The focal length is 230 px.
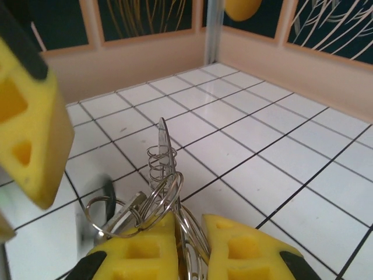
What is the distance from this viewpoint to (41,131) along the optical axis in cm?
6.5

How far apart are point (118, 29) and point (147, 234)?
2.230 ft

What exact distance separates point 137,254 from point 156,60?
0.747 metres

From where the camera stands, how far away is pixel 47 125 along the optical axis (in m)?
0.066

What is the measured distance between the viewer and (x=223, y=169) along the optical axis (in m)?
0.403

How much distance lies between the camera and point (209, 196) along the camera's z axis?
0.356m

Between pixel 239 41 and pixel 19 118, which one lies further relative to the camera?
pixel 239 41

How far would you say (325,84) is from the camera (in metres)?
0.611

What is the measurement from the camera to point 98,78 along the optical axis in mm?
655

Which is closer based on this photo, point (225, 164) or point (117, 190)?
point (117, 190)

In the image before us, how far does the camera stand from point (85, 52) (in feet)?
1.991

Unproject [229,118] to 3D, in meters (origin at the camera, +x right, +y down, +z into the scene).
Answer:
(0.100, -0.057, 0.538)

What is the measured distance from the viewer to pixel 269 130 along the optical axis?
50.0 cm

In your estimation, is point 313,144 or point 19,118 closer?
point 19,118

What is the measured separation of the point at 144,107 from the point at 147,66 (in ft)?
0.762

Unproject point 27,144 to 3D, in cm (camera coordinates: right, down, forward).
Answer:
(-4.4, 0.1, 6.3)

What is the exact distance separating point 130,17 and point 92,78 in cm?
19.9

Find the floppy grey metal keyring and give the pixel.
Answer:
(165, 178)
